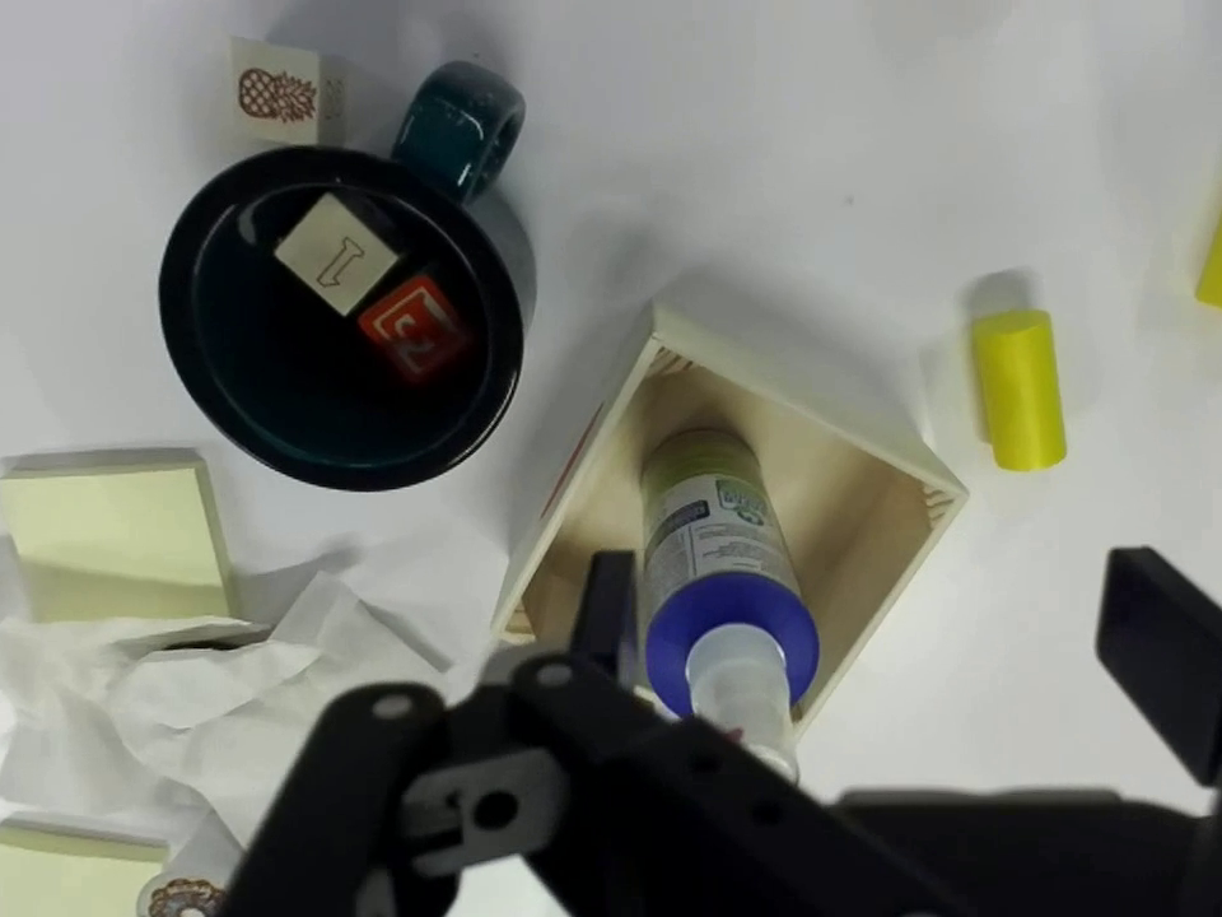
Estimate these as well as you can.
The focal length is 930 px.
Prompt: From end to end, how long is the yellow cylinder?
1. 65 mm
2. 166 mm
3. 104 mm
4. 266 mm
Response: 1. 65 mm

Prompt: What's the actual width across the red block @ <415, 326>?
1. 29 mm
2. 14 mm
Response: 1. 29 mm

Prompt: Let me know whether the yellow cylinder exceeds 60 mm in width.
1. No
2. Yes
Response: 1. No

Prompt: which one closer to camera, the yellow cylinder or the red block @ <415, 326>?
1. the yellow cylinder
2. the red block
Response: 2. the red block

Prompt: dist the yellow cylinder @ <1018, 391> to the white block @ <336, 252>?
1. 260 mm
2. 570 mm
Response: 1. 260 mm

